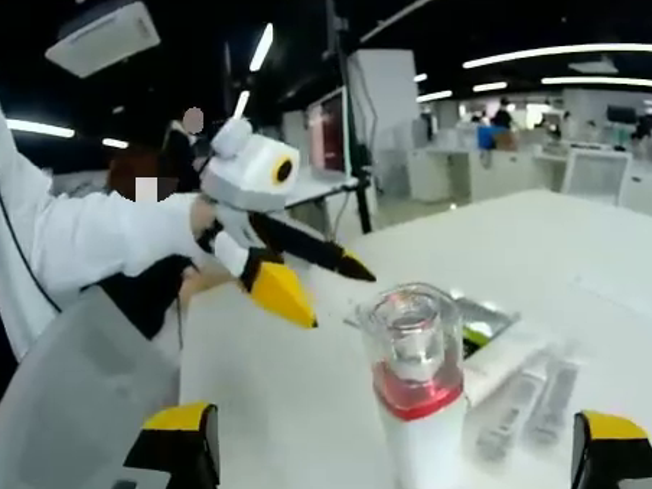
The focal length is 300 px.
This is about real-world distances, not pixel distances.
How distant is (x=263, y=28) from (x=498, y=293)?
3559 mm

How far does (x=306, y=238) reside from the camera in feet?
1.020

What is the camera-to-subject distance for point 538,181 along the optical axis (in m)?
2.001

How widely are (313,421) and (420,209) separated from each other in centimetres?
345.8

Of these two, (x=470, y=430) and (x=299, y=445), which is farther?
(x=299, y=445)

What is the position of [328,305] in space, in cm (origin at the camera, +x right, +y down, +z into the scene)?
(0.2, 9.4, 47.3)

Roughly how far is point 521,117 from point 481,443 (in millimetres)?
5440

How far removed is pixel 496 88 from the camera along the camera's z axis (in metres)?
4.125

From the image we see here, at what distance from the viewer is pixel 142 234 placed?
27.9 cm

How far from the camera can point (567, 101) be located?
3.479 metres

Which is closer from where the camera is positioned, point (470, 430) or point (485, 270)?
point (470, 430)

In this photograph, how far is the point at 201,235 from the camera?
0.269 meters

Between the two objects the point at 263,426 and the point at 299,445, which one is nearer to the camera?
the point at 299,445

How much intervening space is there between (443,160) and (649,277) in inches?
136.10

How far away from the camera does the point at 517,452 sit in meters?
0.165

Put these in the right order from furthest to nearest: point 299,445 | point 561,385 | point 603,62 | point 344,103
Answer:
point 603,62 > point 344,103 > point 299,445 > point 561,385

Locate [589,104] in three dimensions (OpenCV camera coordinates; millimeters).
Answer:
(4044, -2493, 3192)

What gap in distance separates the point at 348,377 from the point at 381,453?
108 millimetres

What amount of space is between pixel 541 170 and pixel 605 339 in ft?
7.677

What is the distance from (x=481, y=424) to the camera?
8.07 inches

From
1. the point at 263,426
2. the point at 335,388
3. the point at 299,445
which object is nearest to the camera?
the point at 299,445

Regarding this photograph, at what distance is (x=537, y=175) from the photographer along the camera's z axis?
199.0 centimetres

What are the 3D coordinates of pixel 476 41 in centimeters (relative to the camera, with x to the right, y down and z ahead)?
(206.6, -324.5, 352.6)
